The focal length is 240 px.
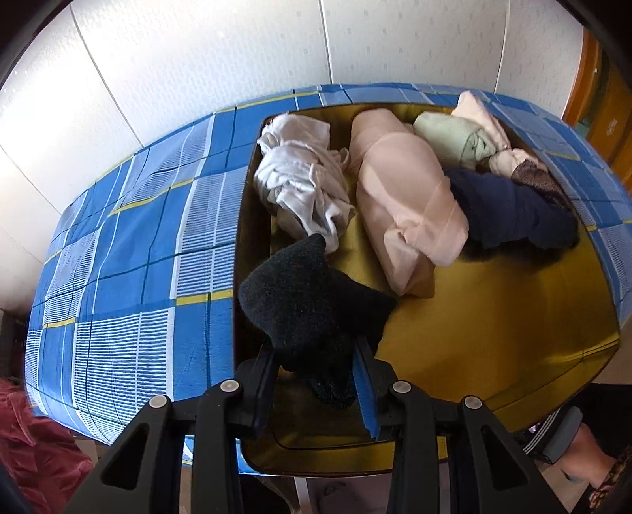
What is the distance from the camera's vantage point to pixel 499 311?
0.146m

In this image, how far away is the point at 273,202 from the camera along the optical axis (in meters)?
0.158

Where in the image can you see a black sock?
(312,305)

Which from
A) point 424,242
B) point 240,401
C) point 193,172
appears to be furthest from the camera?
point 193,172

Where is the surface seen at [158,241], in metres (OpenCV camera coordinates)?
(-0.160, -0.034, 0.213)

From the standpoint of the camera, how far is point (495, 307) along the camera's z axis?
148mm

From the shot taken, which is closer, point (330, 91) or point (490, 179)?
point (490, 179)

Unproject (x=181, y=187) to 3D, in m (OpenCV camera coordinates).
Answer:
(-0.159, -0.105, 0.247)

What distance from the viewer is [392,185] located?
123 millimetres

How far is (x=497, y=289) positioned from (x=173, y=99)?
51.9 centimetres

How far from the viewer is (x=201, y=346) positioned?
159mm

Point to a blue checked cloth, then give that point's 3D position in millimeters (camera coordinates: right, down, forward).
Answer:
[138,257], at (-186, -18, 209)

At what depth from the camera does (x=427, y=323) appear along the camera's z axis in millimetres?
152

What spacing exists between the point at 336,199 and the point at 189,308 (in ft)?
0.453

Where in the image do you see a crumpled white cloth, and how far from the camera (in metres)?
[304, 182], 0.141 metres

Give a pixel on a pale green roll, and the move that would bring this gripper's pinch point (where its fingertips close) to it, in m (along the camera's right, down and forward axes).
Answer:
(454,144), offset (0.122, -0.146, 0.031)

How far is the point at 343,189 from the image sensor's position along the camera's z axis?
0.155m

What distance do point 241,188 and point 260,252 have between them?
0.103 metres

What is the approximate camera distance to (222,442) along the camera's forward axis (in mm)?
50

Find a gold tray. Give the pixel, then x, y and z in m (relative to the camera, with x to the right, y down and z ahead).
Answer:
(514, 316), at (0.158, 0.033, 0.141)

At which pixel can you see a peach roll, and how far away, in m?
[407,202], 0.114 m

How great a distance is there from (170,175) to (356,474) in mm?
357

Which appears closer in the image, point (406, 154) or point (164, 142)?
point (406, 154)
